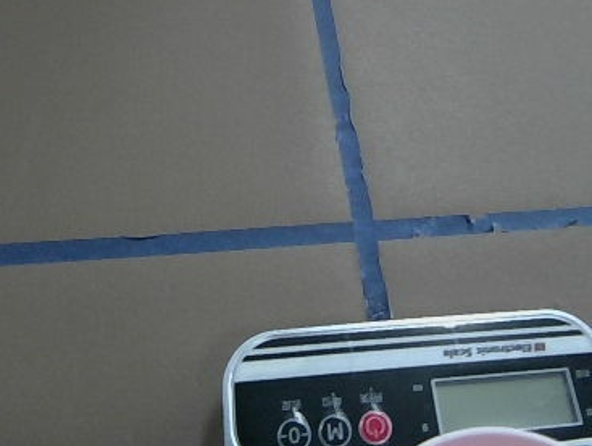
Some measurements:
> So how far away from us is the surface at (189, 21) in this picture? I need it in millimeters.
381 mm or so.
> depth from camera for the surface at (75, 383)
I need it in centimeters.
Depth: 29.3 cm.
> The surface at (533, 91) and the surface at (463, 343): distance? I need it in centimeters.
It's about 15.6 cm.
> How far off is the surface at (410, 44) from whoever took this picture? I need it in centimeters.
38.7 cm from the camera.
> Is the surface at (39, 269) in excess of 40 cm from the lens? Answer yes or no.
No.
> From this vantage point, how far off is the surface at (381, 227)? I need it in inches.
Maybe 13.2 in.
